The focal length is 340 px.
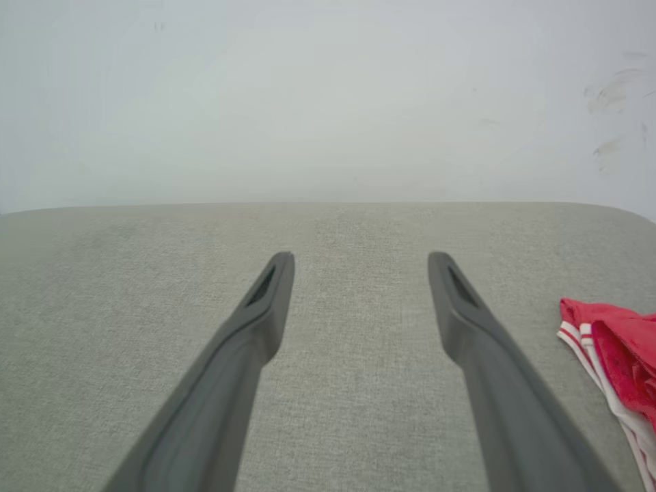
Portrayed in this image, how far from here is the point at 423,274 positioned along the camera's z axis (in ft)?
1.031

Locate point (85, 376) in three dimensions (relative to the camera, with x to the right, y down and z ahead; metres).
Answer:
(-0.184, 0.100, 0.264)

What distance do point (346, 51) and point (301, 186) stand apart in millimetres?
256

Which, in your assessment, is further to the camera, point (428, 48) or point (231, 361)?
point (428, 48)

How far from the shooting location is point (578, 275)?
29.4 cm

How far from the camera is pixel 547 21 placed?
45.4 centimetres

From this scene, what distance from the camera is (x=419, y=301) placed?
284 mm

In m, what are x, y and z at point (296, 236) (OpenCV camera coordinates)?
(-0.036, -0.011, 0.398)

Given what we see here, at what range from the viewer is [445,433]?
0.643 ft

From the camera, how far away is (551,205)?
436 millimetres

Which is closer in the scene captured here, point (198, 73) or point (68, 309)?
point (68, 309)

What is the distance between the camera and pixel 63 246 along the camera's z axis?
450 millimetres

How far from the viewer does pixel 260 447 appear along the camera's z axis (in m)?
0.205

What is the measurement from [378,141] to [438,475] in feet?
1.734

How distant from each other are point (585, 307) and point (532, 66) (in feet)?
1.422

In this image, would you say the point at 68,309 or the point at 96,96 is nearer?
the point at 68,309

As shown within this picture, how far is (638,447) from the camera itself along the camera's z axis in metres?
0.174

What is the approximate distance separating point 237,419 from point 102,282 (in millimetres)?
368

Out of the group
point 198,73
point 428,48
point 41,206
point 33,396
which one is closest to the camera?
point 33,396

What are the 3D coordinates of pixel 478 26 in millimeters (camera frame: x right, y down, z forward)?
(228, -334, 477)

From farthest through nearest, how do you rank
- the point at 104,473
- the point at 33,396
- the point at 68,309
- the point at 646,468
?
the point at 68,309 > the point at 33,396 > the point at 104,473 > the point at 646,468

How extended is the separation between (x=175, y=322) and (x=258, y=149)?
43.8cm

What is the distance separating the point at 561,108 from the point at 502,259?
1.199ft
